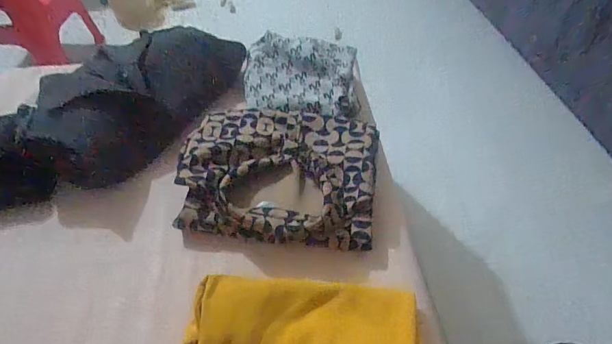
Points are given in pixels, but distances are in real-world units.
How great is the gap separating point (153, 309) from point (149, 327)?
26 mm

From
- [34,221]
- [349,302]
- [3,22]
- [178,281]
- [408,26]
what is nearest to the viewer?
[349,302]

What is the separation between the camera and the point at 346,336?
512mm

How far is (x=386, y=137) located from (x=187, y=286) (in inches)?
63.27

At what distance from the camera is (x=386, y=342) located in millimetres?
499

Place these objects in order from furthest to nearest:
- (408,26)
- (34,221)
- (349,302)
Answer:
(408,26), (34,221), (349,302)

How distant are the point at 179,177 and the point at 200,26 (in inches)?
66.16

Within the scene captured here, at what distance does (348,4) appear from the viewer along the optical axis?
1.95m

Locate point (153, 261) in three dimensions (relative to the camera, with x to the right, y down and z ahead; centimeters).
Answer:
(-24.7, 14.5, 63.5)

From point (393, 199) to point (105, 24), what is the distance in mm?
1959

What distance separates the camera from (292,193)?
0.68 meters

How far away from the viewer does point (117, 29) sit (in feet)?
6.72

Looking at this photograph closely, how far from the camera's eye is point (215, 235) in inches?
25.69

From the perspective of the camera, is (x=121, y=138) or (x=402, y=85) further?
(x=402, y=85)

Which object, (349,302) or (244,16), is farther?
(244,16)

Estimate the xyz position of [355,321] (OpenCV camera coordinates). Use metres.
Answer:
(0.066, 0.199, 0.523)

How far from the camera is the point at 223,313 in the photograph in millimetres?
518

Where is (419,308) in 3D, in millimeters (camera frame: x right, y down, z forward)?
(173, 207, 595)

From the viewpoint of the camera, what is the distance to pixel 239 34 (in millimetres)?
2070

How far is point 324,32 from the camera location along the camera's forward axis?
1.99 m

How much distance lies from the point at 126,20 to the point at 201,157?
1.76 m

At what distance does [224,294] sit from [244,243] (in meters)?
0.12

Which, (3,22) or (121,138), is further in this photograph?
(3,22)
